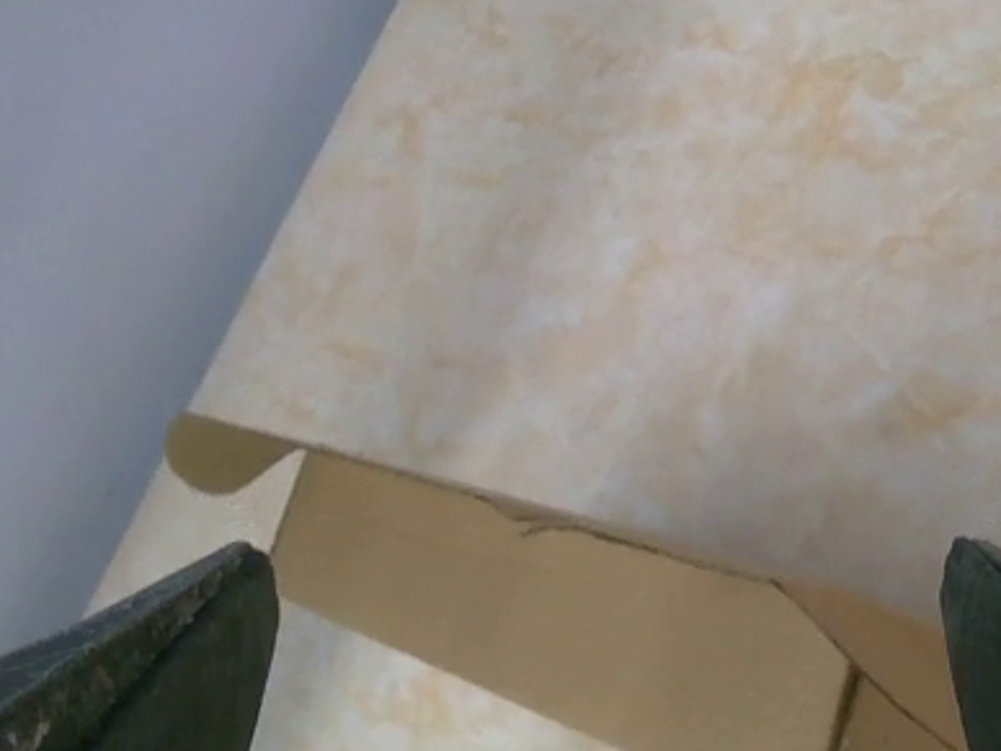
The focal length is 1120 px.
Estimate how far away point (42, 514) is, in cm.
82.9
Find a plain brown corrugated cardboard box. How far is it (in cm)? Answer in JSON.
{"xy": [739, 672], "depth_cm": 31.3}
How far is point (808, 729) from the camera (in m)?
0.30
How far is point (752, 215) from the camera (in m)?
0.61
